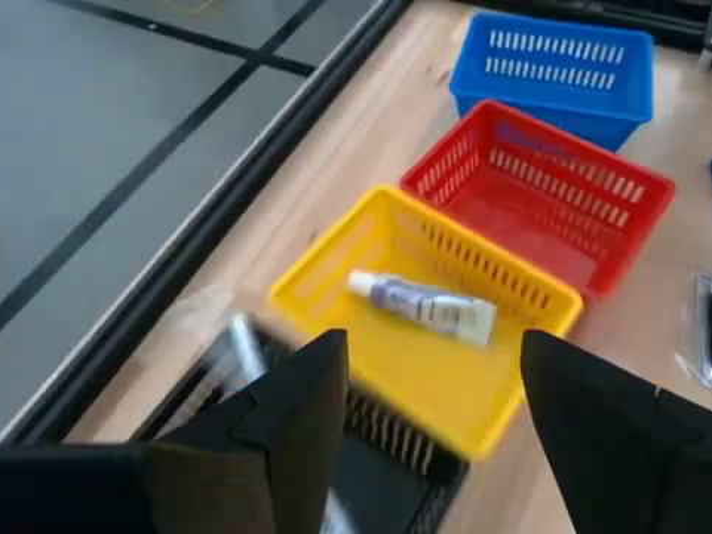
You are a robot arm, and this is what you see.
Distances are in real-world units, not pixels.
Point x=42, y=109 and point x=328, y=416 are 2.22 m apart.
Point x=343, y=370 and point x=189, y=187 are 1.59 m apart.
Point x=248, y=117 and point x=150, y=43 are 0.69 m apart.
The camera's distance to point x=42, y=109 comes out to 1.88 m.
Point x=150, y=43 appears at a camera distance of 2.06 m.
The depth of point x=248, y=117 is 1.74 m.
